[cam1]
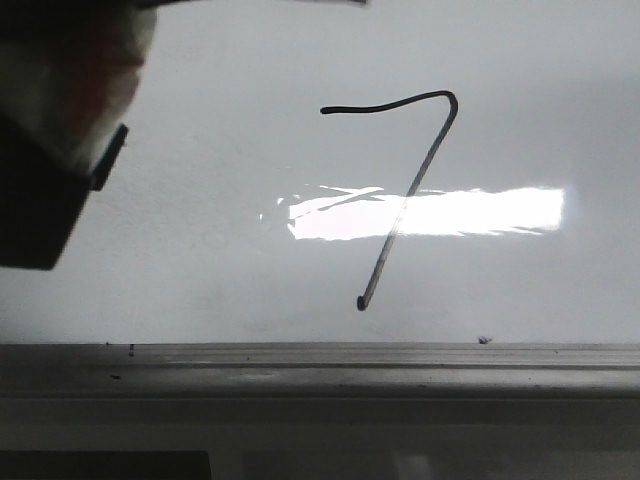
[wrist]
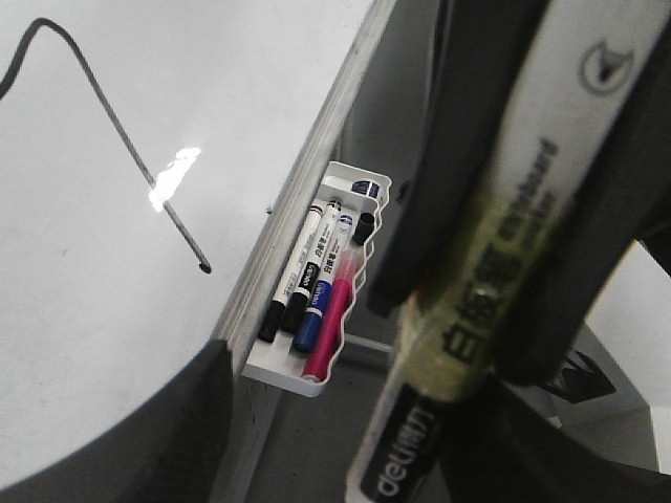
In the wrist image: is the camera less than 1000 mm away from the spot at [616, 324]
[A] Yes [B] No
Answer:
A
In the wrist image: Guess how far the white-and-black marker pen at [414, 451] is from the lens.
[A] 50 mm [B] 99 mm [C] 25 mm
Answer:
B
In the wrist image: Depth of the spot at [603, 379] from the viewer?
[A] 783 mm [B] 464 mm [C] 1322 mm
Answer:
B
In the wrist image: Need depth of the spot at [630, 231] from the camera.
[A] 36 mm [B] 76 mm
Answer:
B
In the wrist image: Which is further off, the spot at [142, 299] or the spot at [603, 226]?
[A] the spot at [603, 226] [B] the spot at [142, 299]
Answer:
B
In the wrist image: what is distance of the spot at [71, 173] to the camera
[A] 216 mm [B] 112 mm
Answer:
A
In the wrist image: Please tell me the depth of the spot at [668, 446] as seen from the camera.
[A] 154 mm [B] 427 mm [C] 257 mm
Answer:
B
